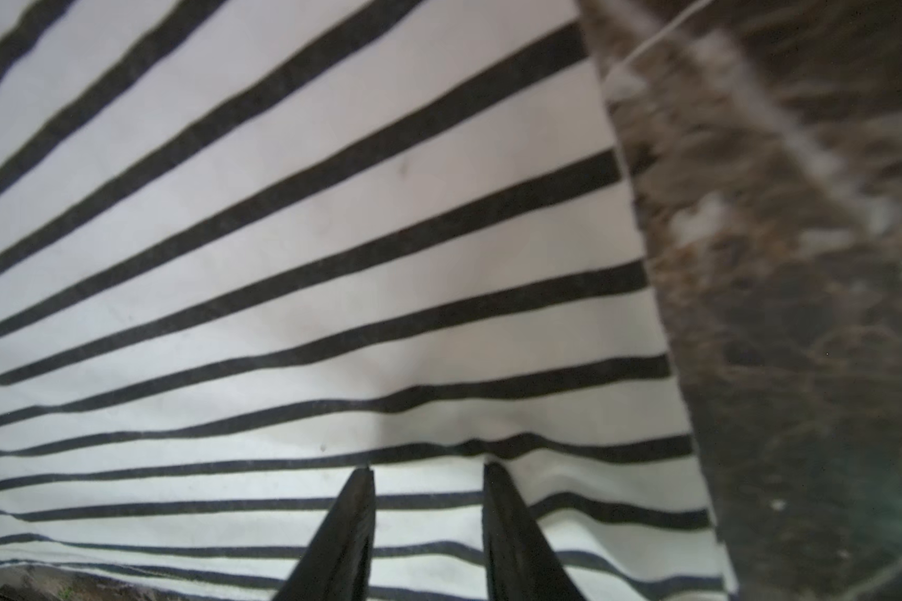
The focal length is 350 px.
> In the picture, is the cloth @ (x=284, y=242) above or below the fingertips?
above
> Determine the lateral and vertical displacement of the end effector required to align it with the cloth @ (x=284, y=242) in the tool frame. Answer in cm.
left 3.4, up 5.9
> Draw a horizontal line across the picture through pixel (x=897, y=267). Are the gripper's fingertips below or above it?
below
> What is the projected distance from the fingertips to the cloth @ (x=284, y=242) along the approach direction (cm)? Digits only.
1.5
